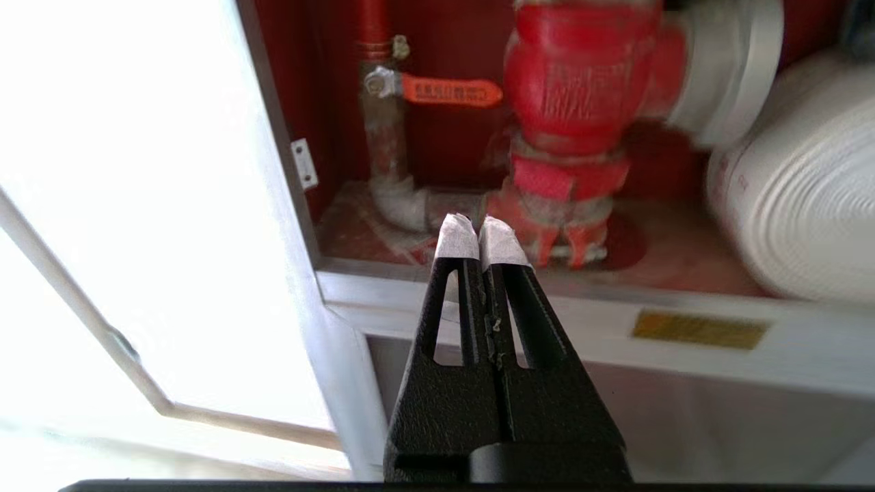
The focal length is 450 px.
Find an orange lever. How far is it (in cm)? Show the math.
Pixel: (426, 91)
Endpoints: (401, 87), (502, 95)
Span in pixels = sqrt((502 - 401)^2 + (95 - 87)^2) = 101 px
Real span ≈ 7.3 cm
Depth = focal length * real span / span in pixels = 450 * 7.3 / 101 = 32.5 cm
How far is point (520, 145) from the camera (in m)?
0.34
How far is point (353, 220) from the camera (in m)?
0.46
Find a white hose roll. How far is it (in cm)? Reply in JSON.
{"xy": [791, 180], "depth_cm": 29.5}
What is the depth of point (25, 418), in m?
1.31
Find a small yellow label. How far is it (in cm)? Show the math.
Pixel: (721, 332)
Endpoints: (636, 322), (762, 336)
Span in pixels = sqrt((762 - 636)^2 + (336 - 322)^2) = 127 px
Real span ≈ 9.2 cm
Depth = focal length * real span / span in pixels = 450 * 9.2 / 127 = 32.6 cm
